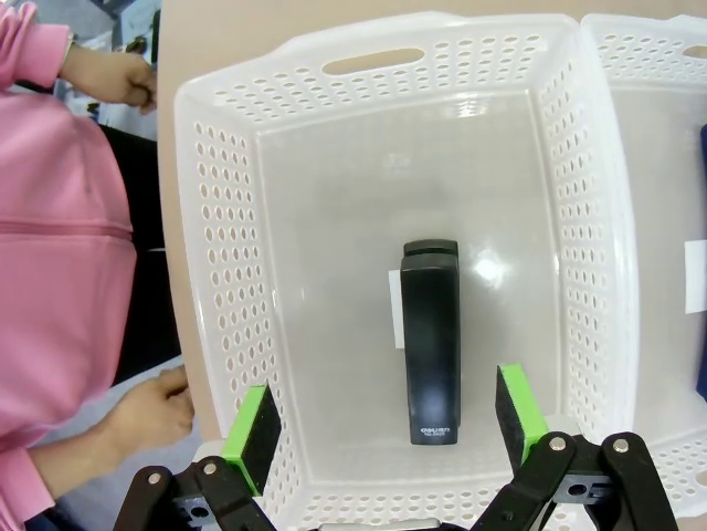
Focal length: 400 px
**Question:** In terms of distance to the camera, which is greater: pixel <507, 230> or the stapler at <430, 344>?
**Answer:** pixel <507, 230>

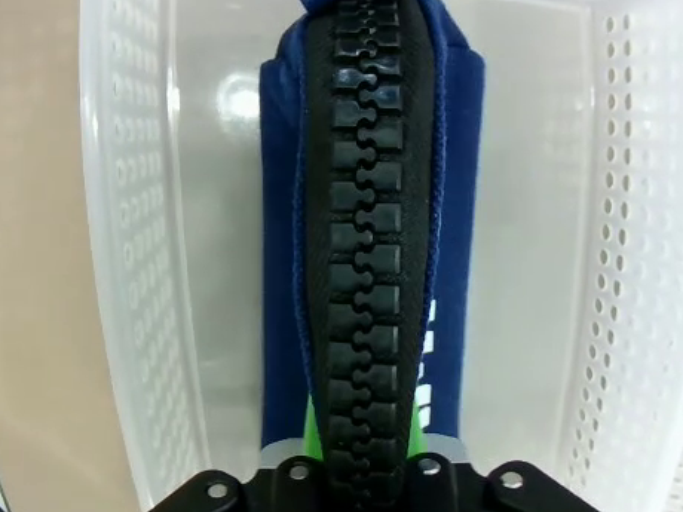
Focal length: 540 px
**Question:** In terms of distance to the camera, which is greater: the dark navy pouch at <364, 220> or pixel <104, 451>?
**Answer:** pixel <104, 451>

